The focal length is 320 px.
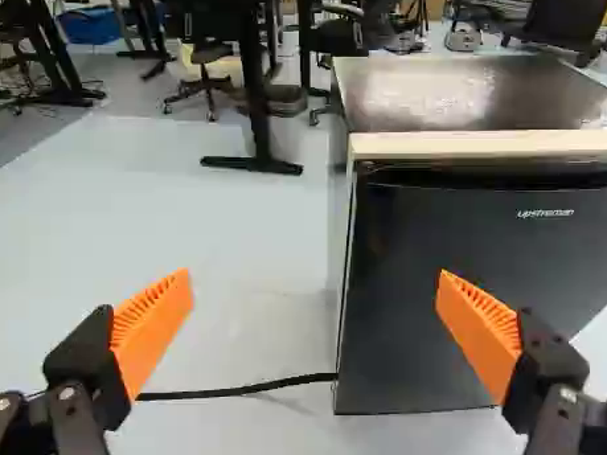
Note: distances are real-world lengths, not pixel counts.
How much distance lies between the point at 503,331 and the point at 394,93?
440 millimetres

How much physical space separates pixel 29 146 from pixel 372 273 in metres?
2.20

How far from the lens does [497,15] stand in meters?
3.50

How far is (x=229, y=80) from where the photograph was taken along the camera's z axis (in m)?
2.36

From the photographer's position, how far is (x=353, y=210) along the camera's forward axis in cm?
38.4

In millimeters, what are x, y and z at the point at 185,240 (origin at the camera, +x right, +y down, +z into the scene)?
(-456, 49, 1256)

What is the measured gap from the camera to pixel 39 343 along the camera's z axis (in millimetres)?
934

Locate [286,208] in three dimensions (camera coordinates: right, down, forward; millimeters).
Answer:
(-74, -83, 1402)

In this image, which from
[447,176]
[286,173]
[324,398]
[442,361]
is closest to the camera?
[447,176]

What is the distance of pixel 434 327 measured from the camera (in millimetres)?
555

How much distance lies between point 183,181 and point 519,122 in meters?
1.44

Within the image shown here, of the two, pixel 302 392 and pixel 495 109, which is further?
pixel 302 392

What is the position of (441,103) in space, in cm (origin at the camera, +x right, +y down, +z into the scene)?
(20.5, -18.3, 45.0)

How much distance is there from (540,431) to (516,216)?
1.146 feet

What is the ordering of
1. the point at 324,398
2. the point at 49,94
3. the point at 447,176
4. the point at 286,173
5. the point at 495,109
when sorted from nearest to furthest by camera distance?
the point at 447,176
the point at 495,109
the point at 324,398
the point at 286,173
the point at 49,94

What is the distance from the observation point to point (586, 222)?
38.6 cm

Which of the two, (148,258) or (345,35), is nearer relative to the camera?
(148,258)

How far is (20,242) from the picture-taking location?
4.052ft

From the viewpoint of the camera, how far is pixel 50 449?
11.4 cm

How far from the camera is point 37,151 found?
176.3 cm

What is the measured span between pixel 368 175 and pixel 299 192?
1147 mm

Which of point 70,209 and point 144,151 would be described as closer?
point 70,209

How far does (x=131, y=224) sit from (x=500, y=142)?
133.7 centimetres
